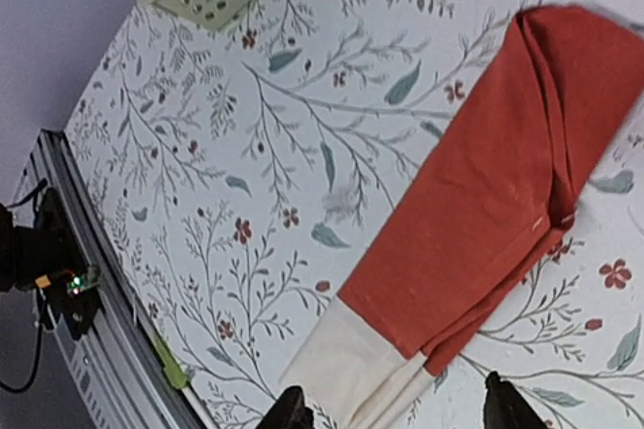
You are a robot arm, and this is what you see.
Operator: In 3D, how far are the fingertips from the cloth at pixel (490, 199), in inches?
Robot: 6.5in
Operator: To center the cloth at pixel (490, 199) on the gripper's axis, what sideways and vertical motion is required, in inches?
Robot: right by 2.1in and down by 1.3in
